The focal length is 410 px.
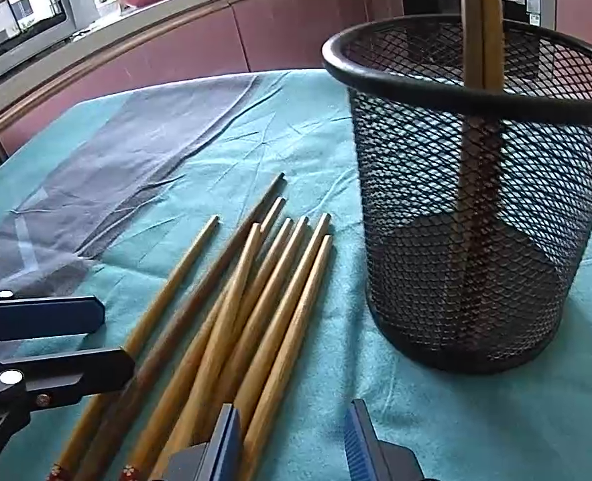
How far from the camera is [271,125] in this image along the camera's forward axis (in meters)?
0.291

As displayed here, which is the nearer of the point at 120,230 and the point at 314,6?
the point at 120,230

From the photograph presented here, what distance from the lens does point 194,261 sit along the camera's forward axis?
19.6cm

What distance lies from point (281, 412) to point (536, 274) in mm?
91

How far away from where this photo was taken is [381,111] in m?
0.091

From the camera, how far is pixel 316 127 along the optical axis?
27.7 centimetres

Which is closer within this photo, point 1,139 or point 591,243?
point 591,243

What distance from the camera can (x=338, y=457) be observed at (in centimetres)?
11.4

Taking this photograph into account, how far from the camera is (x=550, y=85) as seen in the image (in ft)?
0.376

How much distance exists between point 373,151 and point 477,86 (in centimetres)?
4.9

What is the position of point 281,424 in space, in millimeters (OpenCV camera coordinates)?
(-5, 60, 125)

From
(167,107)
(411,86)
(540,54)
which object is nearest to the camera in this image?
(411,86)

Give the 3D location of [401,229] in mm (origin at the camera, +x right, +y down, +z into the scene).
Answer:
(29, -4, 111)

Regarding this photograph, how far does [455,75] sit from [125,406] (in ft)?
0.551

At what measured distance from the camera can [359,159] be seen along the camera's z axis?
11.7 cm

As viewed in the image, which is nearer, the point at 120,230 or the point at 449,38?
the point at 449,38

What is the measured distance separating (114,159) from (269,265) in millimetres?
204

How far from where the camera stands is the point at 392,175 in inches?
4.00

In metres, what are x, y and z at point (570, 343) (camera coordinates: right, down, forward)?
(0.103, 0.034, 0.126)

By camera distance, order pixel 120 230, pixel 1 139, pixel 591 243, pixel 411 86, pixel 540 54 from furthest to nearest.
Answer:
pixel 1 139, pixel 120 230, pixel 591 243, pixel 540 54, pixel 411 86

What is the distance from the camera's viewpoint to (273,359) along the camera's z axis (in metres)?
0.144

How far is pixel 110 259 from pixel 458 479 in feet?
0.647

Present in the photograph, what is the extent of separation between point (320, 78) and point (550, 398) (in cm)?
28.5
